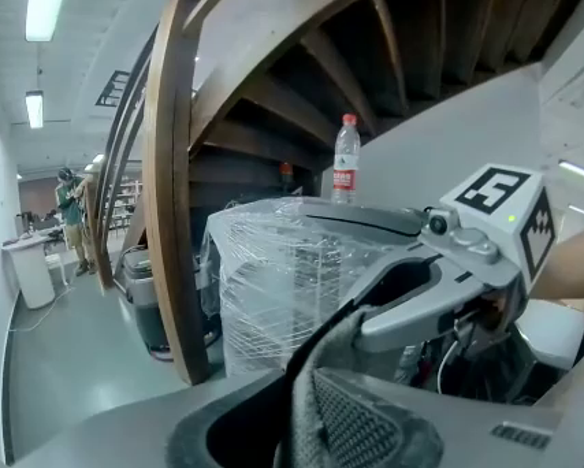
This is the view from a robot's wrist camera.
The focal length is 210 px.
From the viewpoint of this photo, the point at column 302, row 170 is 178.2 cm away.
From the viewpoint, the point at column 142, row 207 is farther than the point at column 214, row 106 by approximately 46.0 cm.
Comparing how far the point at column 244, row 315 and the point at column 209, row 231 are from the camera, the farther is the point at column 209, row 231.
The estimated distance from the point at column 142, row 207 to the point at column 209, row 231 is 90.4 cm.
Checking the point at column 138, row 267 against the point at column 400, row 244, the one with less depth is the point at column 400, row 244.
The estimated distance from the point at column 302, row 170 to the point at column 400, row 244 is 150.4 cm.
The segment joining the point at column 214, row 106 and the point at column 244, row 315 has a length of 76.4 cm.
